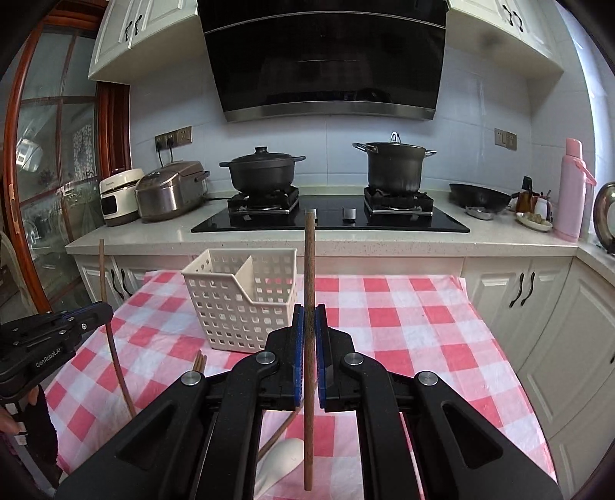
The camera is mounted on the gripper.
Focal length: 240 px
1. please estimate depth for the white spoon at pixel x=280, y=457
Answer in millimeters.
About 181 mm
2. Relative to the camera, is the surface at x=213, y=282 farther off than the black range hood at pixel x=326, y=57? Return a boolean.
False
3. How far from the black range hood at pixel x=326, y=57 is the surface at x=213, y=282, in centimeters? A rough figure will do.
About 86 cm
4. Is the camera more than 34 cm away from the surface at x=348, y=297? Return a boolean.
True
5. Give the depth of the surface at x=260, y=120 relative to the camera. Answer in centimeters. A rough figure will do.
About 96 cm
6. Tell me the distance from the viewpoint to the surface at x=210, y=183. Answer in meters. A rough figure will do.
About 1.10 m
